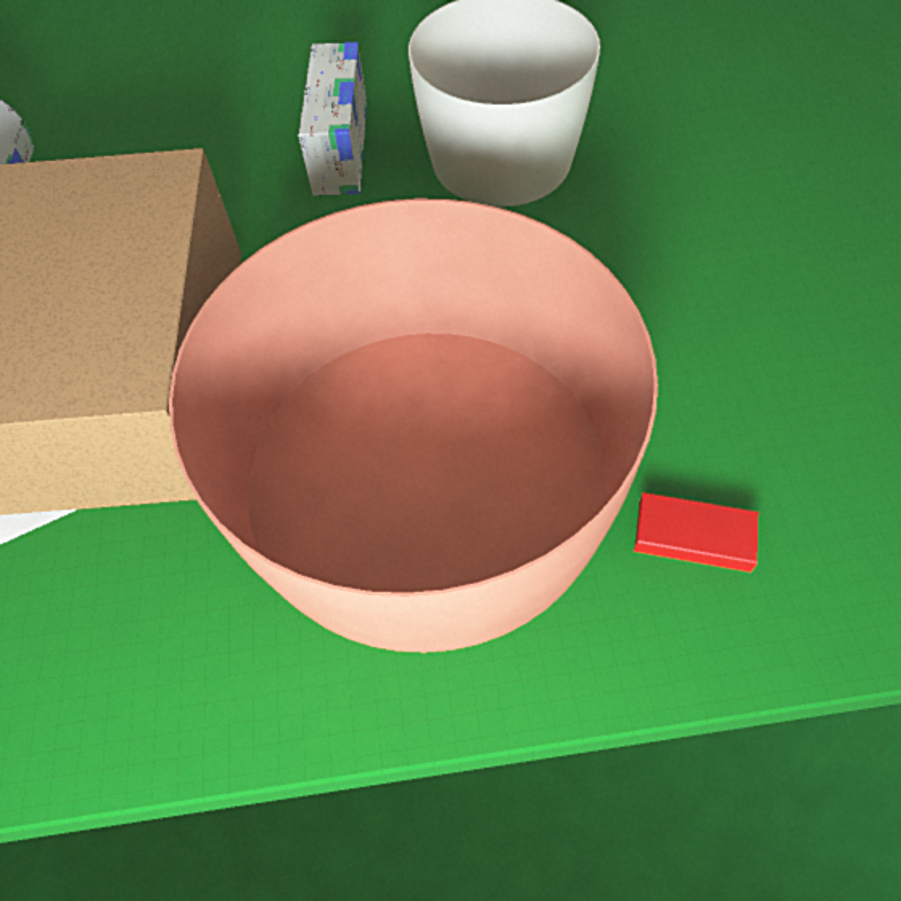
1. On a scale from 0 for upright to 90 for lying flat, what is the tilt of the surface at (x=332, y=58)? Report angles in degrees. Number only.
90
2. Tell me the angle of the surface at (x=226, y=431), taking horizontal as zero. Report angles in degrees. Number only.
84
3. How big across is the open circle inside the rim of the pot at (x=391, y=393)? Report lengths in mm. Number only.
233
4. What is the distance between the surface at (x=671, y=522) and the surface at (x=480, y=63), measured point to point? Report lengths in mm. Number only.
397
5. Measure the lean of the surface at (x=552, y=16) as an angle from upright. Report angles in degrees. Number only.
3
